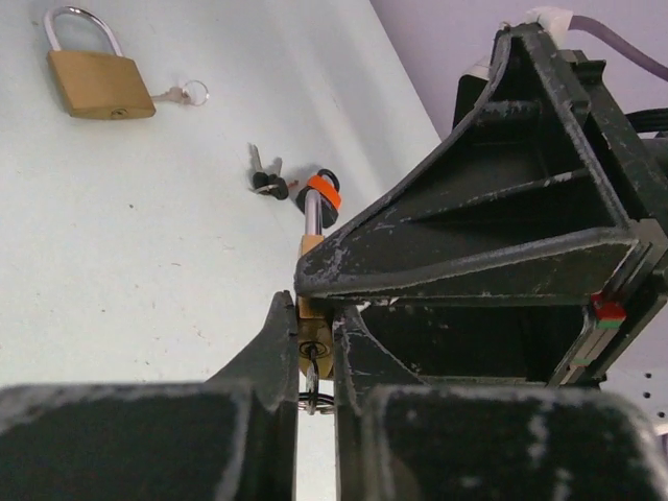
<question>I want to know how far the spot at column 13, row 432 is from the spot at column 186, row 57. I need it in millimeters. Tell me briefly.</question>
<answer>Around 462 millimetres.</answer>
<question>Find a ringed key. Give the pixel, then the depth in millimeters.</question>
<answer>column 177, row 96, 402 millimetres</answer>
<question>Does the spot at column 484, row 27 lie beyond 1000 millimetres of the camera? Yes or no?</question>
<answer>No.</answer>
